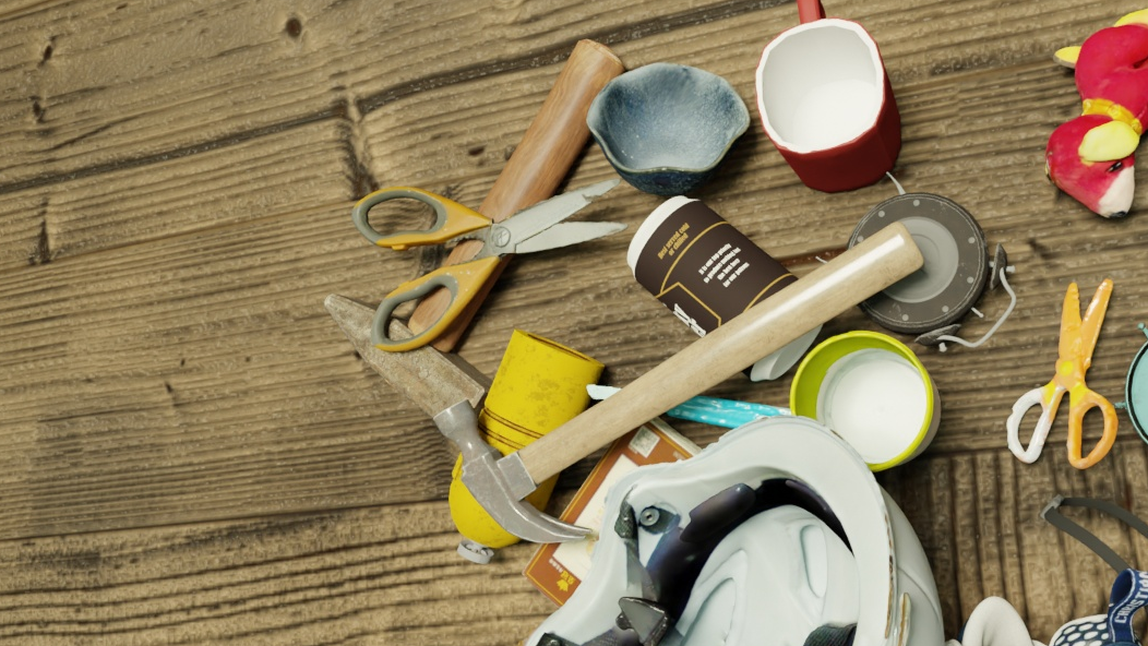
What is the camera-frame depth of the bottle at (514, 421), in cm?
72.0
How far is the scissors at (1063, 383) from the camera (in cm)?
63.1
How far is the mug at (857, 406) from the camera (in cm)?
62.5
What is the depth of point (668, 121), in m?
0.671
